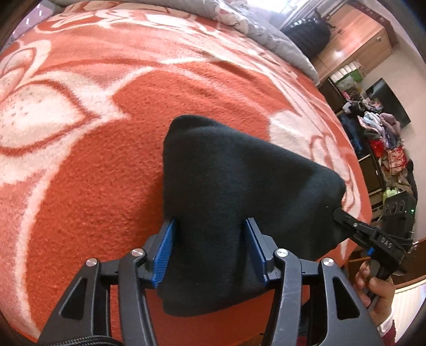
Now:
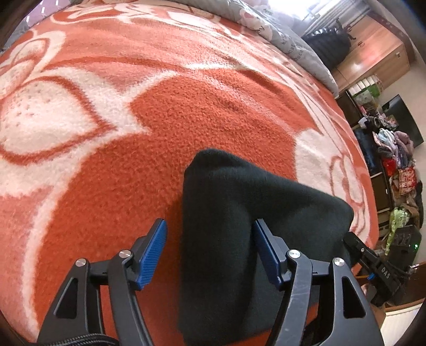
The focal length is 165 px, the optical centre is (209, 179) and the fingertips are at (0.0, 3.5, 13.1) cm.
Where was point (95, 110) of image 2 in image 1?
[82, 104]
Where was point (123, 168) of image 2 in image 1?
[107, 147]
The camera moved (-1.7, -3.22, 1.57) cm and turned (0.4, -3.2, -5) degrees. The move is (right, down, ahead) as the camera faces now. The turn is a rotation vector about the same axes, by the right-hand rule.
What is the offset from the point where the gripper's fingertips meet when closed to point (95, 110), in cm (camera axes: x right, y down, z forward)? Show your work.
Match in image 1: (82, 104)
Lens distortion: too large to triangulate
Depth by eye ≈ 15.1 cm
Right of the camera ≈ -13.6 cm
Down from the camera ≈ -8.3 cm
From the fingertips = (right, down, depth) − fingertips = (-13.6, -8.3, 15.1) − (0.0, 3.5, 13.1) = (-13.6, -11.8, 2.0) cm
Is that point where the fingertips would close? no
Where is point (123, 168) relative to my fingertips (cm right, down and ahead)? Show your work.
Match in image 1: (107, 147)
Lens distortion: too large to triangulate
Depth by eye ≈ 14.5 cm
Right of the camera ≈ -8.3 cm
Down from the camera ≈ -1.1 cm
From the fingertips = (right, down, depth) − fingertips = (-8.3, -1.1, 14.5) − (0.0, 3.5, 13.1) = (-8.3, -4.6, 1.4) cm
Is that point where the fingertips would close? no
